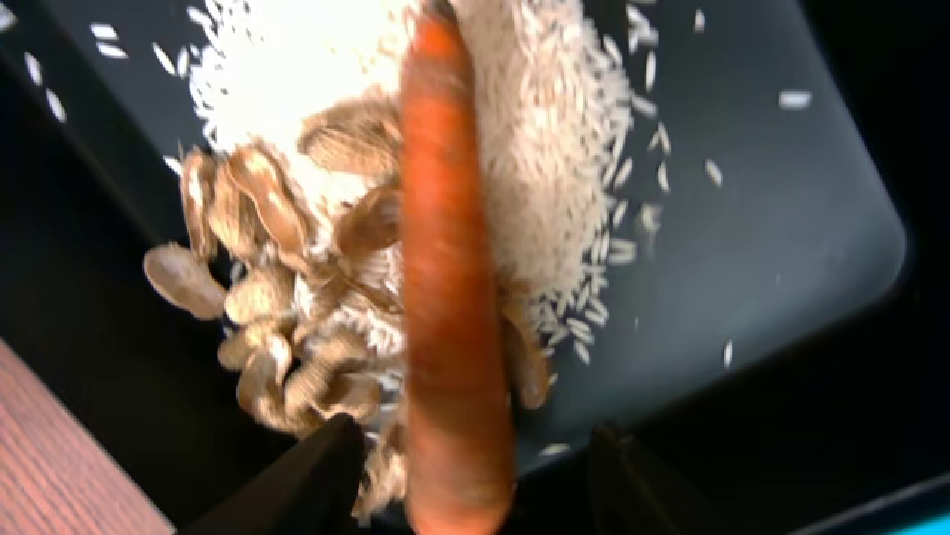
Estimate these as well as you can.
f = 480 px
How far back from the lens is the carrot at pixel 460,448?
4.0 inches

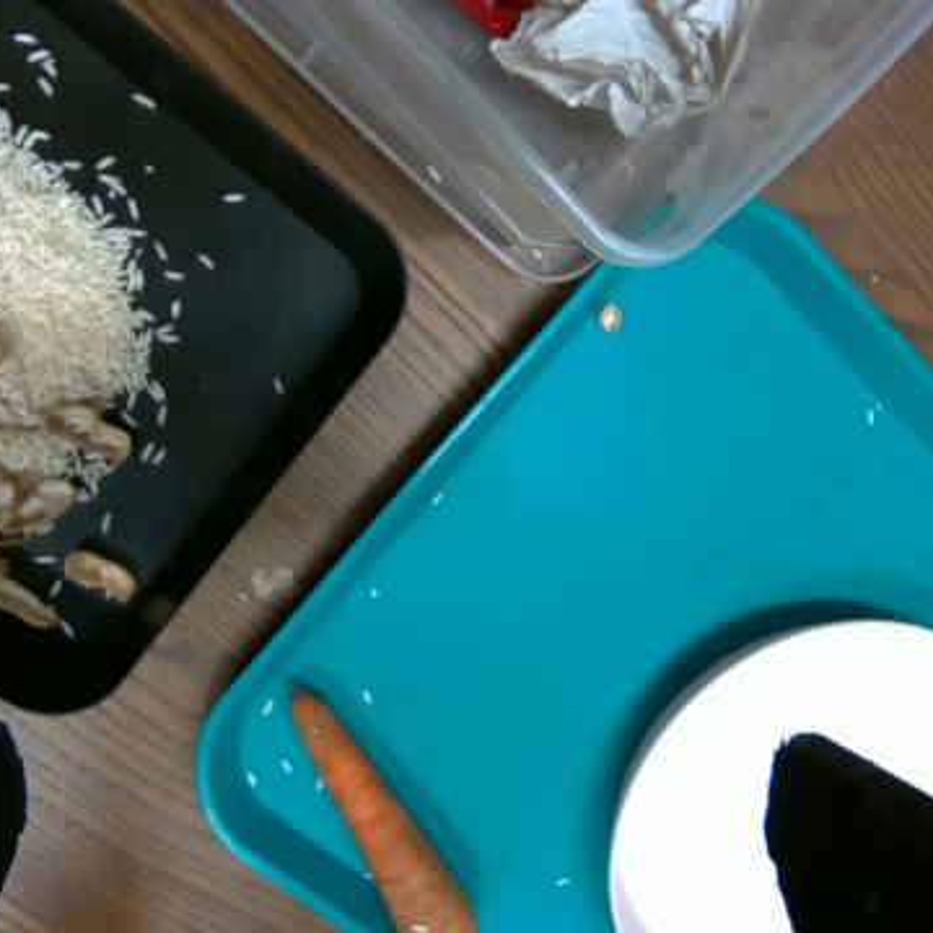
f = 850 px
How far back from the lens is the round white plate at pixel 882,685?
13.4 inches

